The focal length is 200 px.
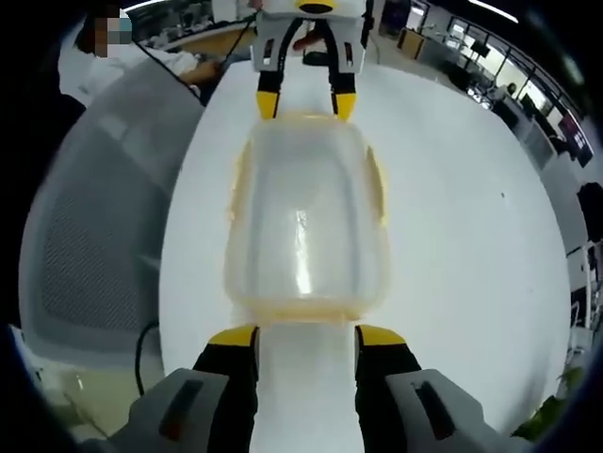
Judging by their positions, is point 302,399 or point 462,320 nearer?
point 302,399

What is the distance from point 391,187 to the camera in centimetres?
24.0

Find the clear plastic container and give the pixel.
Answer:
(306,222)

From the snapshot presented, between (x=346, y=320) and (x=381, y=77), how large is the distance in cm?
56.8

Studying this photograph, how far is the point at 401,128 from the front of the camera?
0.965 feet

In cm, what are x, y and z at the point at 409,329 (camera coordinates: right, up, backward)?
(11.2, -10.5, -17.4)

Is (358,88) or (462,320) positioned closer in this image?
(462,320)

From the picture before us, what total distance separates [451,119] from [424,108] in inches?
3.63

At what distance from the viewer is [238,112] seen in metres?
0.29

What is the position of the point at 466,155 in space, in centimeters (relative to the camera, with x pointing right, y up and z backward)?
(34.1, 16.1, -29.2)

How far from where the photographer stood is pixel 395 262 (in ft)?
0.66

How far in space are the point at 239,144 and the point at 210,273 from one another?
182 millimetres

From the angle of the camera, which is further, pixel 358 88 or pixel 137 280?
pixel 358 88

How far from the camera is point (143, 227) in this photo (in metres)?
0.20

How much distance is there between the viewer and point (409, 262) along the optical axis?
0.20m

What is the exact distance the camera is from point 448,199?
0.789 feet

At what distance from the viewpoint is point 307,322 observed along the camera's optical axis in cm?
17.8

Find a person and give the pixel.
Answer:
[140, 56]

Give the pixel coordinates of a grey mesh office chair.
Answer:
[94, 236]

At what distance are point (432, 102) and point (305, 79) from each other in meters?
0.34
